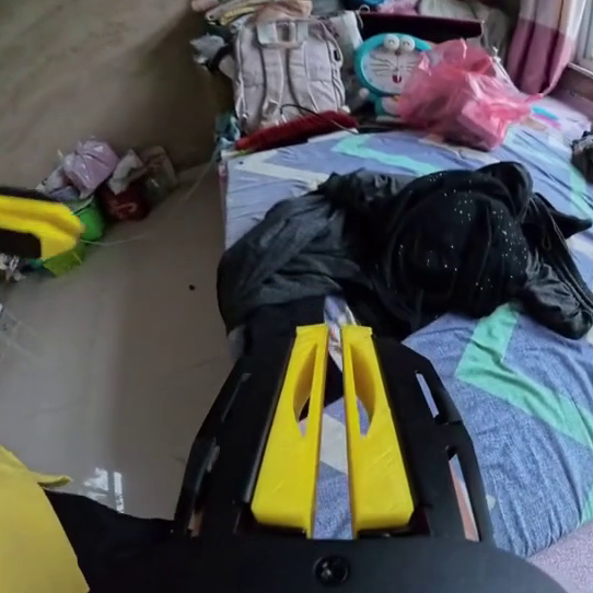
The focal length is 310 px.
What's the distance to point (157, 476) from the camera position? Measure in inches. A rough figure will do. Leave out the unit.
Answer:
38
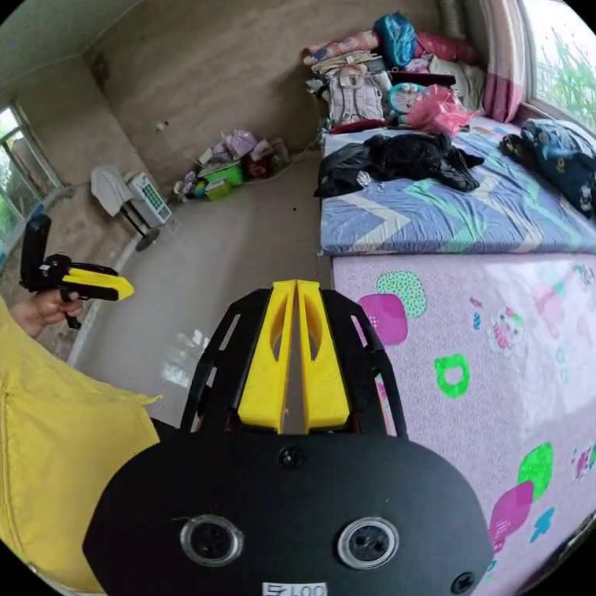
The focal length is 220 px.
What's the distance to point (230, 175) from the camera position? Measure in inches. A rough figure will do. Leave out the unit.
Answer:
82
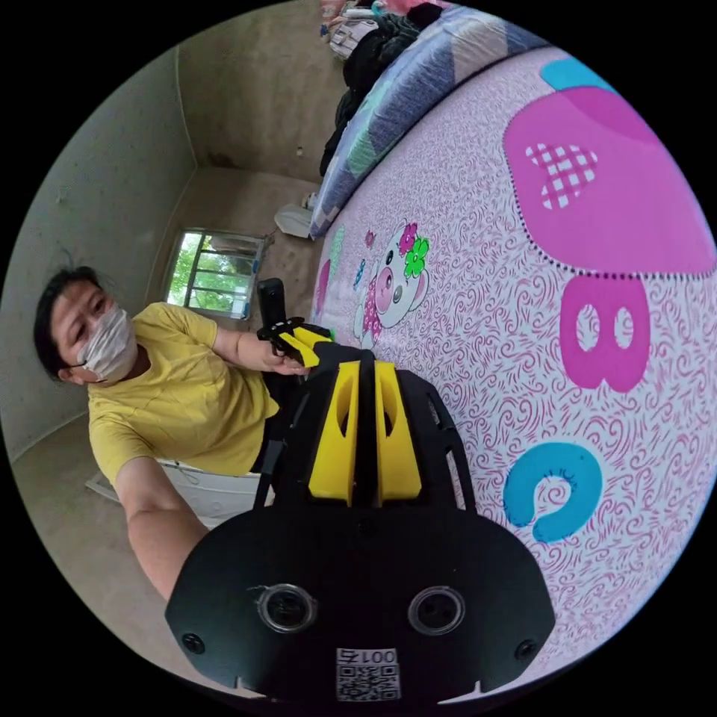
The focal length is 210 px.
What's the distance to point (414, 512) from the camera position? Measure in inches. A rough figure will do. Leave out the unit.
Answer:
2
